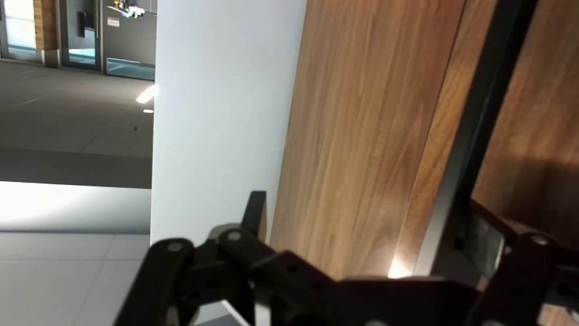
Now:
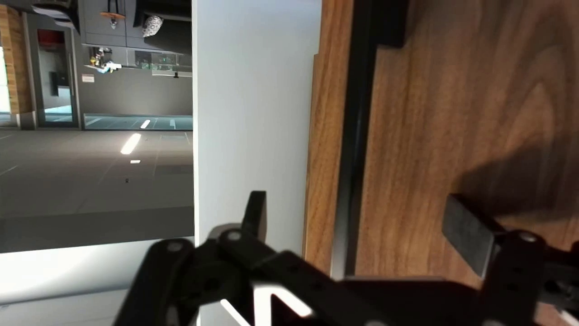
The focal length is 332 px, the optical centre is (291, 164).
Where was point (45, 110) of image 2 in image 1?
[70, 50]
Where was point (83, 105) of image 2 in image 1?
[107, 49]
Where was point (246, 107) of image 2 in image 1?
[221, 39]
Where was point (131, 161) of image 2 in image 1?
[144, 110]
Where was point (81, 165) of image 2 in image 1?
[95, 108]
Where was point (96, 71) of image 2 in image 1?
[121, 15]
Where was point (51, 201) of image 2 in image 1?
[57, 139]
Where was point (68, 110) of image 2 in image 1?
[92, 53]
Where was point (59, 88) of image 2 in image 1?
[86, 29]
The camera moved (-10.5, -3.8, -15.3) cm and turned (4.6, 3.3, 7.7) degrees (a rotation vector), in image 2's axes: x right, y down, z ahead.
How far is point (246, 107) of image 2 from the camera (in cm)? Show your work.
Same point in image 1: (221, 39)
Lens distortion: small
Without the rotation = (221, 39) rotated by (-4.6, -3.3, -7.7) degrees = (189, 78)
Parallax in x = 189 - 246 = -57 px
Pixels from centre = 189 - 291 = -102 px
Depth = (focal length * move right - pixels from centre * move ahead) / parallax = (332 * (-10.5) - (-102) * (-15.3)) / (-57) = (-3486 - 1560.6) / (-57) = -5046.6 / (-57) = 88.5 cm
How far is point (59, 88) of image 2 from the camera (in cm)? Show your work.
Same point in image 1: (86, 29)
Lens distortion: small
Without the rotation = (86, 29) rotated by (-4.6, -3.3, -7.7) degrees = (50, 84)
Parallax in x = 50 - 59 = -9 px, too small to triangulate
Estimated depth: about 645.4 cm
